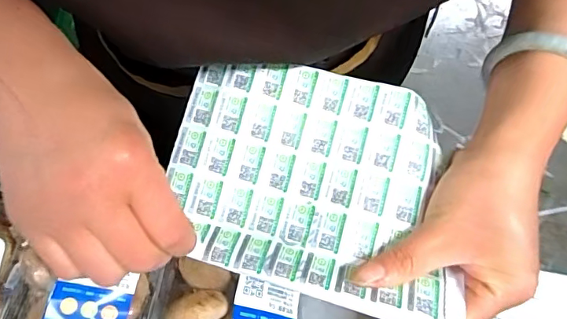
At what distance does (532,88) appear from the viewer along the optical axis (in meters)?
0.291

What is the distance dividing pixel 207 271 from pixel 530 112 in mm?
259

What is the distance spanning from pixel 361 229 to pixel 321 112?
0.256 feet

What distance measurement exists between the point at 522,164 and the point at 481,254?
0.183 ft

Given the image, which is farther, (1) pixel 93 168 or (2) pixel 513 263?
(2) pixel 513 263

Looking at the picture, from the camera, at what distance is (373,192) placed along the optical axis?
0.962ft

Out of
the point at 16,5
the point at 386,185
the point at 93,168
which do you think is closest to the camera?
the point at 93,168

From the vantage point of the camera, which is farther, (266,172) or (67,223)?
(266,172)

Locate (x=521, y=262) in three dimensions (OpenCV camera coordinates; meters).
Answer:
(0.130, 0.056, 0.264)

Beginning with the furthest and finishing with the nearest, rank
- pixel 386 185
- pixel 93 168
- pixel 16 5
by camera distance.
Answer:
pixel 386 185
pixel 16 5
pixel 93 168

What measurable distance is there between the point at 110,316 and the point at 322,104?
0.774 ft

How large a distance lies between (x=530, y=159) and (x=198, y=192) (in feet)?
0.647

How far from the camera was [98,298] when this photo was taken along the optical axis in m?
0.374

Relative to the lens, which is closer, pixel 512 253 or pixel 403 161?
pixel 512 253

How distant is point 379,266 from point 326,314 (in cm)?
23.3

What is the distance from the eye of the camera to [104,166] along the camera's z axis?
0.715ft

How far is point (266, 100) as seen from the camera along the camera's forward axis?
31.2cm

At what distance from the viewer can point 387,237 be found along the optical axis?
0.947 feet

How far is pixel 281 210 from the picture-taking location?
301 millimetres

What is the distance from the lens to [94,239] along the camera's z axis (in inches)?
9.05

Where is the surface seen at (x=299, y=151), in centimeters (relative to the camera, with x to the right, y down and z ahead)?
(1.0, -0.5, 30.7)

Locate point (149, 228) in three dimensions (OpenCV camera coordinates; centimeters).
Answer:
(-6.6, 3.4, 23.5)

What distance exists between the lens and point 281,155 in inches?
12.08
